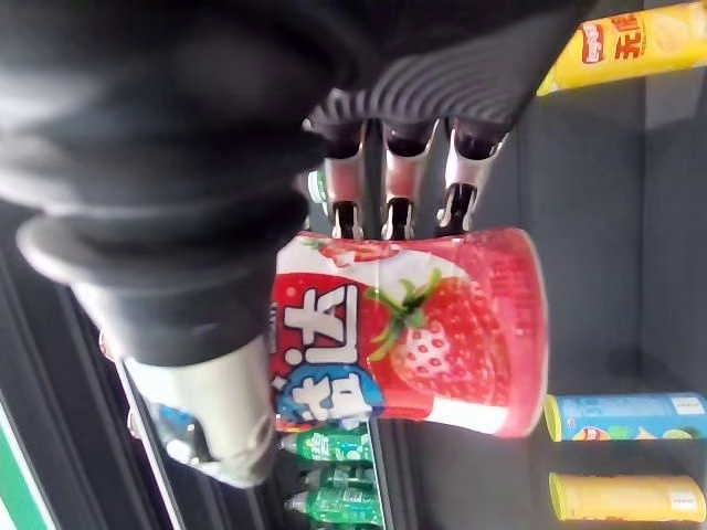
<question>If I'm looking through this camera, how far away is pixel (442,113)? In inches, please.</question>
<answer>about 3.2 in</answer>
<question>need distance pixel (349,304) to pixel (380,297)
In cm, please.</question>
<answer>about 0.9 cm</answer>
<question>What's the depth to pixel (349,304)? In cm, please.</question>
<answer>about 9.9 cm</answer>
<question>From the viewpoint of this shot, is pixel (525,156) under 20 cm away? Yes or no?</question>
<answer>no</answer>
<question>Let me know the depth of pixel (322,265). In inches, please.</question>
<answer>about 4.1 in</answer>
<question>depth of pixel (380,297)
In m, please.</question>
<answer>about 0.099 m</answer>
